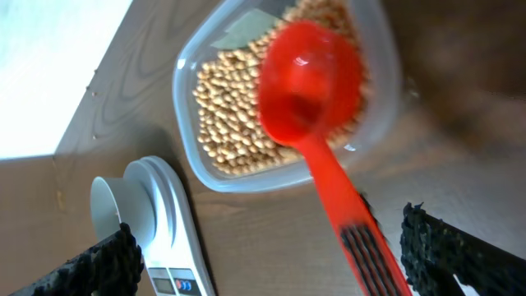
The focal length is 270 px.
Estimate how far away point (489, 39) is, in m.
0.140
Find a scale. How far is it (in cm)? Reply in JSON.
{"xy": [165, 228], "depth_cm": 33.4}
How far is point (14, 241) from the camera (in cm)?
83.8
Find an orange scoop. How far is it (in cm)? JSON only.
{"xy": [311, 67], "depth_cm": 14.3}
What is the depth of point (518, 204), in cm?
13.9
